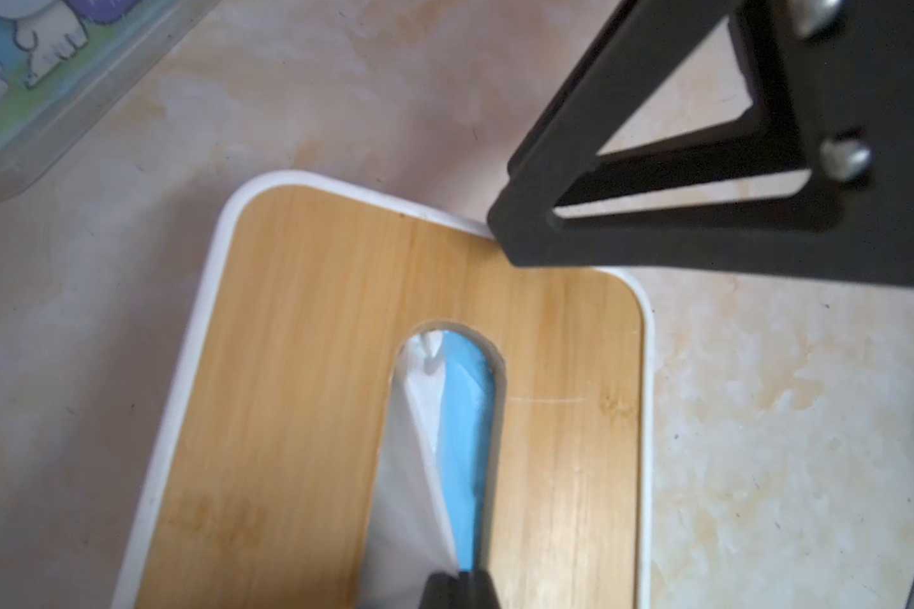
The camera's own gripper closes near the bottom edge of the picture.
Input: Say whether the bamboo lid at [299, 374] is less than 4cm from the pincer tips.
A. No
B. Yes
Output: A. No
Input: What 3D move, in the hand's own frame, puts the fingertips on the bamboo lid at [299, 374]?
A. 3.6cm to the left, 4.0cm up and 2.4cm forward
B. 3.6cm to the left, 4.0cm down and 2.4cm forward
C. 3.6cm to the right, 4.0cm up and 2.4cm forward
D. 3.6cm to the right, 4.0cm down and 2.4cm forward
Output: A. 3.6cm to the left, 4.0cm up and 2.4cm forward
